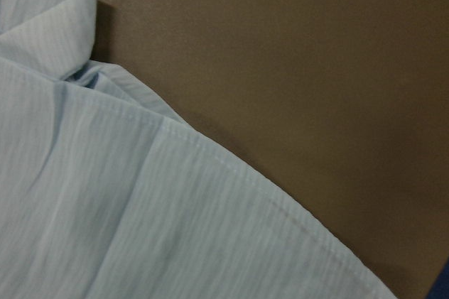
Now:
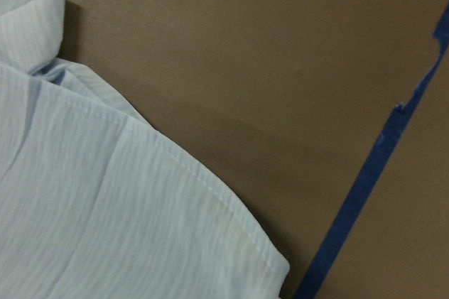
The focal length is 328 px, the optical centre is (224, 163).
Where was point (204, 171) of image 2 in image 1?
[287, 198]
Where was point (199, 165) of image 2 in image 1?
[280, 191]
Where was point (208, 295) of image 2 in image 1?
out of view
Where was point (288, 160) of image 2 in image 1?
[387, 186]
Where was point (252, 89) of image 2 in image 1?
[343, 103]
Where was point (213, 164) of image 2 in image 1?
[295, 189]
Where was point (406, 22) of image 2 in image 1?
out of view
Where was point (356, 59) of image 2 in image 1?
out of view
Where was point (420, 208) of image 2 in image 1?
out of view
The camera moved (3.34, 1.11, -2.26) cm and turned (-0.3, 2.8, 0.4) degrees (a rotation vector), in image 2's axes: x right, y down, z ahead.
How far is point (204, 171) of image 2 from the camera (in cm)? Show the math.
Match in image 1: (287, 198)
Lens distortion: small
Without the rotation = (287, 198) rotated by (0.3, -2.8, -0.4) degrees = (271, 196)
Parallax in x = 271 - 204 = 67 px
Pixels from centre = 271 - 224 = 47 px
Depth = (focal length * move right - pixels from centre * move ahead) / parallax = (328 * 3.34 - 47 * (-2.26)) / 67 = (1095.52 - (-106.22)) / 67 = 1201.74 / 67 = 17.9 cm
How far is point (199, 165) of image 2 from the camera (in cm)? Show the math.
Match in image 1: (280, 191)
Lens distortion: small
Without the rotation = (280, 191) rotated by (0.3, -2.8, -0.4) degrees = (264, 189)
Parallax in x = 264 - 199 = 65 px
Pixels from centre = 264 - 224 = 40 px
Depth = (focal length * move right - pixels from centre * move ahead) / parallax = (328 * 3.34 - 40 * (-2.26)) / 65 = (1095.52 - (-90.4)) / 65 = 1185.92 / 65 = 18.2 cm
